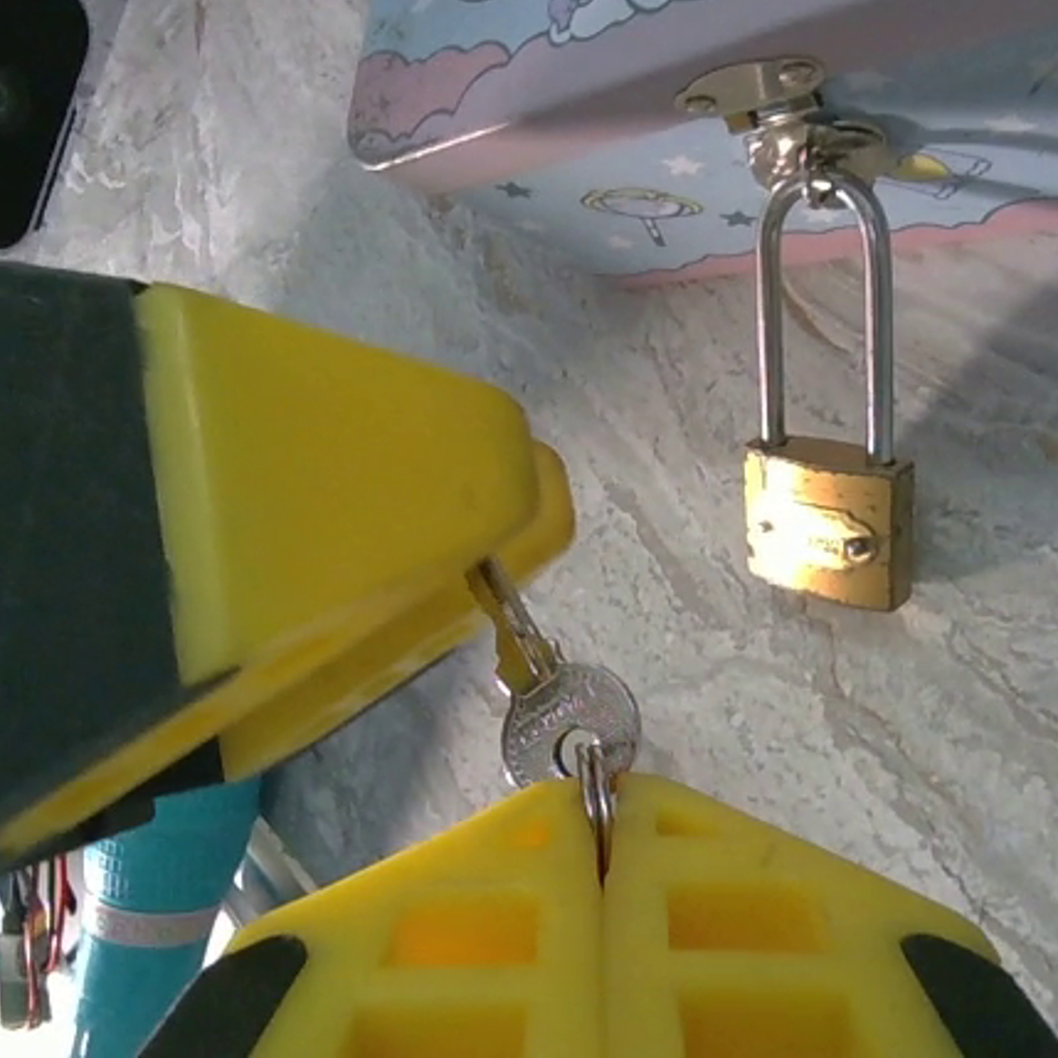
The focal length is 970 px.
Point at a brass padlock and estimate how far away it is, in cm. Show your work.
Position in the image: (827, 521)
Endpoints: (829, 173), (829, 598)
Span in pixels = 598 - 173 = 425 px
Actual span ~ 7.1 cm
Depth = focal length * actual span / span in pixels = 970 * 7.1 / 425 = 16.2 cm
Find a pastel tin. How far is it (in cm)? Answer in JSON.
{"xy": [1034, 25], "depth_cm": 11.5}
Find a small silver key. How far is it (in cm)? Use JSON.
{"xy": [573, 726], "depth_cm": 9.6}
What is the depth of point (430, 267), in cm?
28.6
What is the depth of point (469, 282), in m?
0.272
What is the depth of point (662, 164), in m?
0.163
